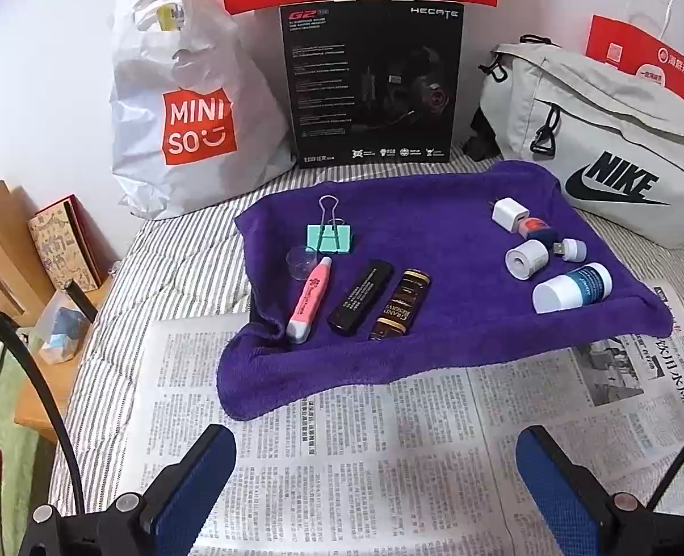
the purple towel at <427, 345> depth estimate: 21.8 cm
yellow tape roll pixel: not in this picture
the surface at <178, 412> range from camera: 23.3 cm
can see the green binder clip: yes
